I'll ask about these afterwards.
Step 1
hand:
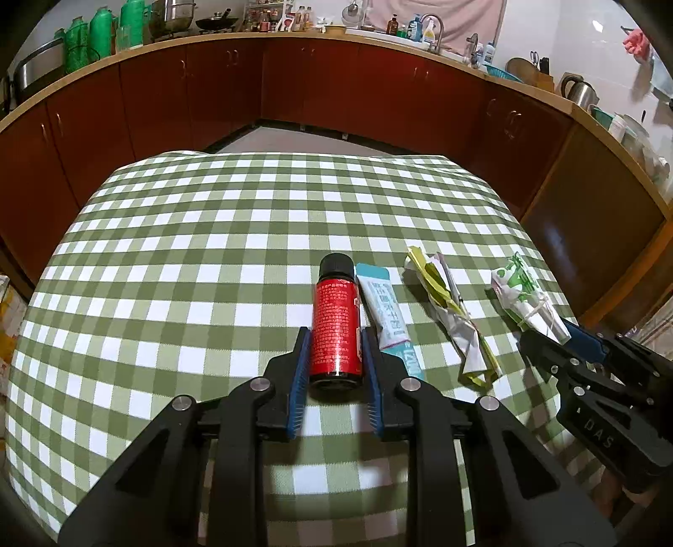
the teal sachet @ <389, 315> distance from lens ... 131mm
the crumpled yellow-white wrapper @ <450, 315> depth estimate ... 137mm
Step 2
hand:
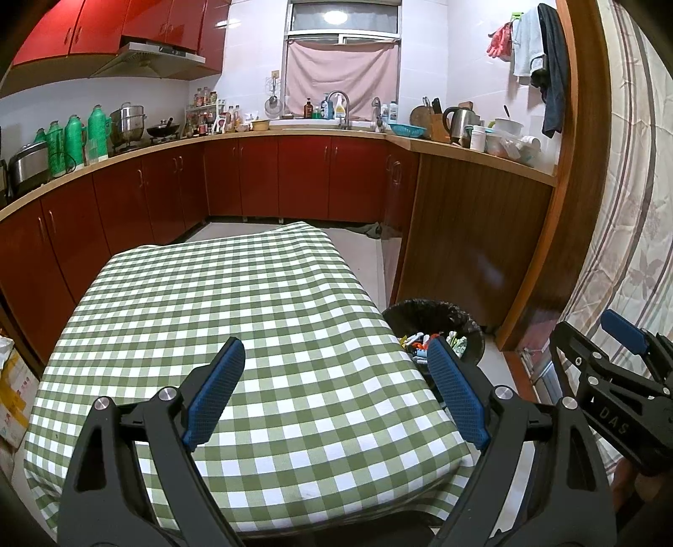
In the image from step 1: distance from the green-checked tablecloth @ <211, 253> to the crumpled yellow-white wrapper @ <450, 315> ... 154mm
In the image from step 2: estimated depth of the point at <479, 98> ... 1205mm
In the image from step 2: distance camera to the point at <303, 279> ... 392mm
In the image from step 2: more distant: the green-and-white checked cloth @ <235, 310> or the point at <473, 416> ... the green-and-white checked cloth @ <235, 310>
